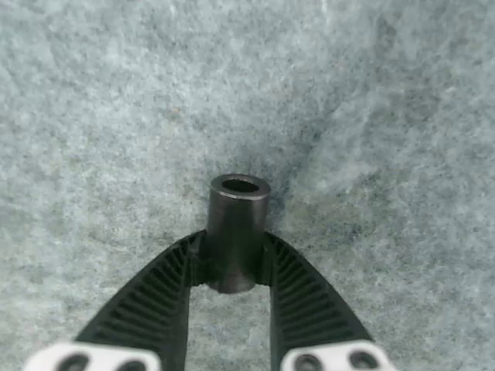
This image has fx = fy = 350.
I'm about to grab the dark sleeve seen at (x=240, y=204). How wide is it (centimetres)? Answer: Roughly 1.7 cm.
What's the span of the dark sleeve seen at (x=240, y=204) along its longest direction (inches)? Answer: Roughly 1.5 in.
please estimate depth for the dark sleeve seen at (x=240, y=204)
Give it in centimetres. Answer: Roughly 9.9 cm.
